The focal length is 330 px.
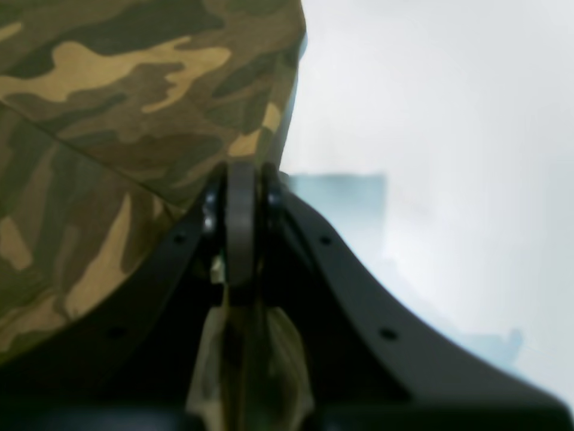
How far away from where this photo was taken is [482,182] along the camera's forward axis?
0.432 feet

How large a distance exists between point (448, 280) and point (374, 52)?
0.306ft

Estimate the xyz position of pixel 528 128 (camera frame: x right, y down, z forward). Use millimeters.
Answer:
(86, -31, 128)

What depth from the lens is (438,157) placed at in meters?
0.13

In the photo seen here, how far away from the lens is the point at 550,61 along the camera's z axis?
0.12 metres

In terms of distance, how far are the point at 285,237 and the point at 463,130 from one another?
86mm

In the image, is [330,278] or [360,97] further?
[360,97]

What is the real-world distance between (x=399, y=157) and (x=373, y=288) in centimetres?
7.5

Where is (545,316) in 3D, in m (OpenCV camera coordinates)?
(0.103, 0.041, 0.142)

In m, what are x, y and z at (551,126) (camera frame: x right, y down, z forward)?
(0.094, -0.032, 0.128)

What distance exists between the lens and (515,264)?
138 mm

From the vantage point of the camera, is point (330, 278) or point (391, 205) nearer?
point (330, 278)

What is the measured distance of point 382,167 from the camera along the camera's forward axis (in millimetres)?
131

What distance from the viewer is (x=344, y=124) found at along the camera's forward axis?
129mm

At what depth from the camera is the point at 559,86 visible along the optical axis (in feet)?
0.41

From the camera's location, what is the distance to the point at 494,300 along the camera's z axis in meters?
0.14

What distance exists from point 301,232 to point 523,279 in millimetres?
107

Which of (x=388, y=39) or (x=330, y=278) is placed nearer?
(x=330, y=278)

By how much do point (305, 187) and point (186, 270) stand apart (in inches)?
2.85

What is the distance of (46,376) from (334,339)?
0.05 m

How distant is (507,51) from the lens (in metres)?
0.12
